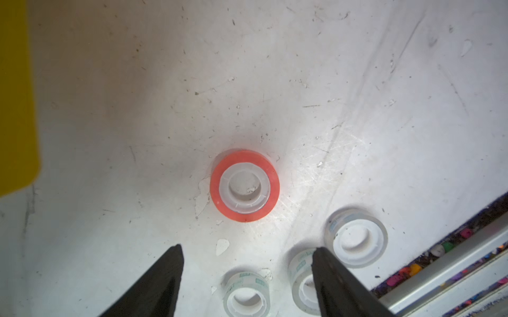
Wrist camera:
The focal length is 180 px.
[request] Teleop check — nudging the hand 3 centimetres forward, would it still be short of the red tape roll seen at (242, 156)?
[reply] yes
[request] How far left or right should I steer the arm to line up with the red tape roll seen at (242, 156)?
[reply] left 0.6 centimetres
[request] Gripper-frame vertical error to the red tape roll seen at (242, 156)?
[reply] up 2.5 centimetres
